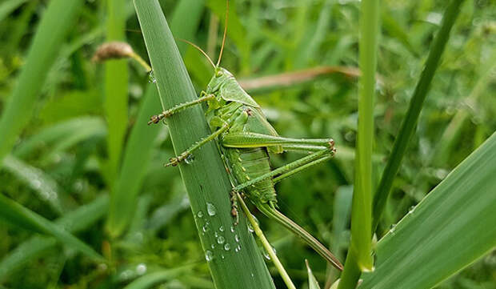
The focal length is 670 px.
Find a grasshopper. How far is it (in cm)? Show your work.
Position in the image: (251, 146)
Edges: (186, 41), (340, 269)
Size in pixels = sqrt((340 - 186)**2 + (269 - 41)**2) = 275 px
Real size ~ 5.2 cm
Distance from the camera = focal length * real size / size in pixels = 670 * 5.2 / 275 = 12.7 cm
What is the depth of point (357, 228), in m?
0.090
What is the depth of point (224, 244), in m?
0.104
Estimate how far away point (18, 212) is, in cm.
13.7
